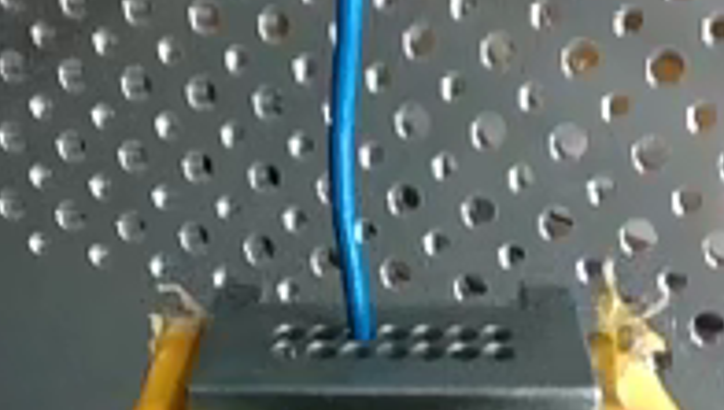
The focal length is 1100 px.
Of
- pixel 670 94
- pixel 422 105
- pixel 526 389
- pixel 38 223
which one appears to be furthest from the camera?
pixel 38 223

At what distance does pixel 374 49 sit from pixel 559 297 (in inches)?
6.46

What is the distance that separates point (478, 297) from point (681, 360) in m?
0.05

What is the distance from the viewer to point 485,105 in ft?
0.91

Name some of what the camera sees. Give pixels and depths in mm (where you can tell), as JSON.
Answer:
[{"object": "blue cable", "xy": [349, 75]}, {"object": "connector", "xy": [386, 367], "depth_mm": 118}]

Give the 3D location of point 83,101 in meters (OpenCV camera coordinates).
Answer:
(-0.078, -0.029, 0.316)

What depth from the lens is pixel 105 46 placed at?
1.034 ft

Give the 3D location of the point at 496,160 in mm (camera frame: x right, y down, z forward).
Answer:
(34, -11, 278)

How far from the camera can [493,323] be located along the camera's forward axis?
12.6cm

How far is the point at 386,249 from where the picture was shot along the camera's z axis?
0.956 ft

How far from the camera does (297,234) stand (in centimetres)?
29.9

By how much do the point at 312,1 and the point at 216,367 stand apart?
7.22 inches

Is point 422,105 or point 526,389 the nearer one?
point 526,389

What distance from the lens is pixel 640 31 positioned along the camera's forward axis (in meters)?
0.26

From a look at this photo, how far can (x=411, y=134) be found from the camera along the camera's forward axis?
0.941 feet

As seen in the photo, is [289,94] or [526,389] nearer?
[526,389]

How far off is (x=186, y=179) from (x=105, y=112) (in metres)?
0.03

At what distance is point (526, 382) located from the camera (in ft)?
0.38
